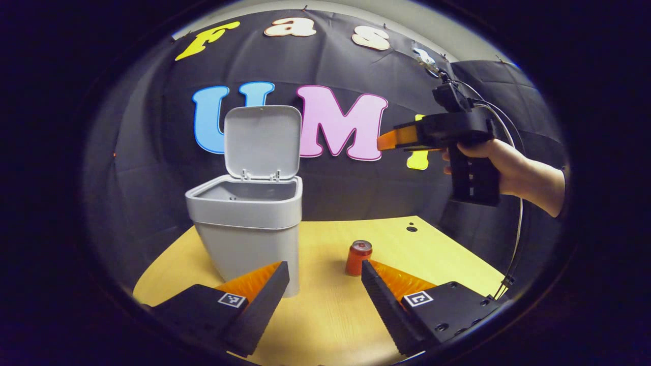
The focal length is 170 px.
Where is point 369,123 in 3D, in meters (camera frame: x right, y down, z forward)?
(0.168, -0.282, 0.564)

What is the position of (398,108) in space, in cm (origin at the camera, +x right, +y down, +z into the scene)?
(30.6, -37.7, 55.6)

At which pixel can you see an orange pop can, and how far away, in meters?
[358, 257], 0.380 meters

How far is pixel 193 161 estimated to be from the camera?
495mm

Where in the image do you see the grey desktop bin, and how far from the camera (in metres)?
(249, 213), 0.204 metres

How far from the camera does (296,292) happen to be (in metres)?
0.320

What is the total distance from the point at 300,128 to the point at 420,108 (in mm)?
595

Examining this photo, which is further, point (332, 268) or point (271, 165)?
point (332, 268)

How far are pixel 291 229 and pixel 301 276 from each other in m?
0.264

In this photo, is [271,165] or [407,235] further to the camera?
[407,235]

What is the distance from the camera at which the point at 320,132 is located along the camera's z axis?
0.554 metres

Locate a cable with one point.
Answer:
(520,218)

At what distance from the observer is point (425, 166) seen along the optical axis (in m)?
0.707

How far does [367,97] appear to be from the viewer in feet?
1.706

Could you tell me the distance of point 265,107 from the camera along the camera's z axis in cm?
31.6

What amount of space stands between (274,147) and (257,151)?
46 millimetres

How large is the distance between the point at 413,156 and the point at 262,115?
65.7 centimetres

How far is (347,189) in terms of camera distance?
2.241ft

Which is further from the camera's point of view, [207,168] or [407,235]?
[407,235]

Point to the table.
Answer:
(335, 325)

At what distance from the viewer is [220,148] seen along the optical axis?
495mm
